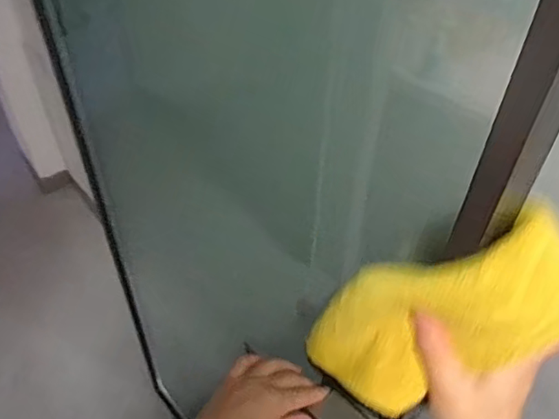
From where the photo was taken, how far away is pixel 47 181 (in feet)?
6.81

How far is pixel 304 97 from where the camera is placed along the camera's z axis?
4.661 ft

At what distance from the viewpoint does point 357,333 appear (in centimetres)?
41.1

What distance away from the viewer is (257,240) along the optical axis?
1.60m

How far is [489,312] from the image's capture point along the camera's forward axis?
1.114 ft

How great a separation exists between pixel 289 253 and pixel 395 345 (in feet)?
4.00

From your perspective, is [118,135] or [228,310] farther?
[228,310]

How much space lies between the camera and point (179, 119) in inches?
55.73

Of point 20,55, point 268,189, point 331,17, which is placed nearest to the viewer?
point 331,17

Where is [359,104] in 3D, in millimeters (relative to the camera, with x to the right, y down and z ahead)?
(195, -264, 1383)

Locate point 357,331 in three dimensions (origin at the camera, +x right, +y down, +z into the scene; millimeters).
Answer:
(58, 91, 410)

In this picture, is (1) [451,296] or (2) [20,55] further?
(2) [20,55]

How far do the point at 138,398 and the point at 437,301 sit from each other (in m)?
1.77

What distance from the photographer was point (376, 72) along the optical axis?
1.32 m

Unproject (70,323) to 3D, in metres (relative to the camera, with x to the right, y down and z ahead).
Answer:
(-0.767, 0.420, 1.895)

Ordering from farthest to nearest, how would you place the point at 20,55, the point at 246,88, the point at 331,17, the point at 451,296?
1. the point at 20,55
2. the point at 246,88
3. the point at 331,17
4. the point at 451,296

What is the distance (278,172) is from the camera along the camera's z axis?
1543 millimetres

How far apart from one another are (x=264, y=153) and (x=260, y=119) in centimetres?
10.2

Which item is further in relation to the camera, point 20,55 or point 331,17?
point 20,55

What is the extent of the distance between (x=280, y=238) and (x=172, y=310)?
1.290 feet

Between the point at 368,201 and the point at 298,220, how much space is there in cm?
20.7

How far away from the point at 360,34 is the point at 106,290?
130.6 cm

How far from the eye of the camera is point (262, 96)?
4.680 feet
